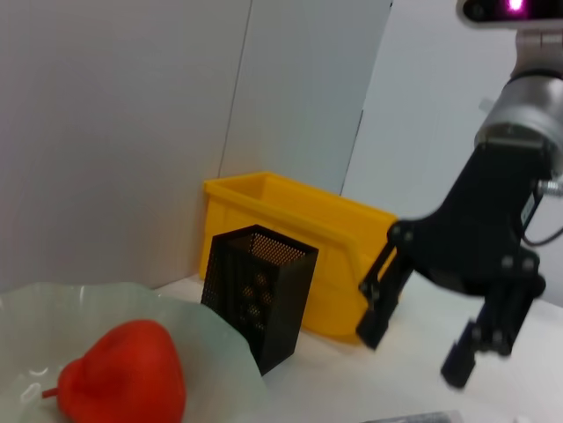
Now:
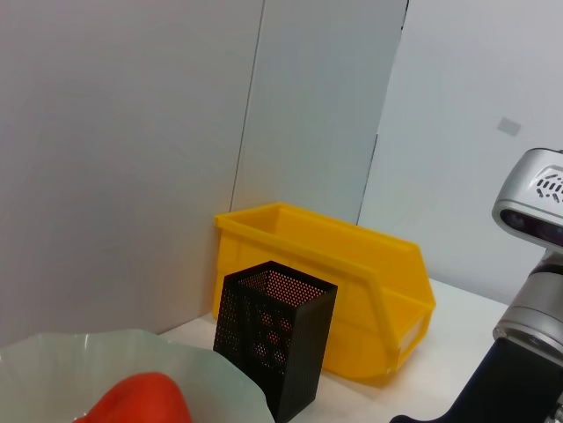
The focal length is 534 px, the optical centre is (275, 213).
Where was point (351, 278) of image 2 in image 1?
[332, 243]
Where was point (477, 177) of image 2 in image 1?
[456, 153]
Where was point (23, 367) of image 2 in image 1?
[23, 314]
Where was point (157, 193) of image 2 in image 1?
[150, 156]
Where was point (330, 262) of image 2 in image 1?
[312, 227]
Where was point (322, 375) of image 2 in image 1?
[301, 332]
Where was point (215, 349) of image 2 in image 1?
[202, 302]
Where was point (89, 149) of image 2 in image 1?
[87, 110]
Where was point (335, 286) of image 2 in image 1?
[316, 250]
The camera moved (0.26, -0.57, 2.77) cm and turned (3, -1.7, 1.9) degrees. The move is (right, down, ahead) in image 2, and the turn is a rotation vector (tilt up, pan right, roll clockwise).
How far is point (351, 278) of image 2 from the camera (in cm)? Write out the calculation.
Same point in image 1: (332, 243)
Lens distortion: small
With the camera's turn undone = (332, 243) rotated by (-3, 1.7, -1.9) degrees = (350, 269)
Shift in y = 269 - 278 = -9 px, too small to triangulate
Depth by eye ≈ 49.9 cm
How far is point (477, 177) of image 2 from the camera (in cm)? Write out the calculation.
Same point in image 1: (456, 153)
Lens distortion: small
With the camera's turn undone = (456, 153) rotated by (-3, 1.7, -1.9) degrees = (471, 174)
Shift in x = 471 - 477 = -6 px, too small to triangulate
Depth by eye ≈ 86.3 cm
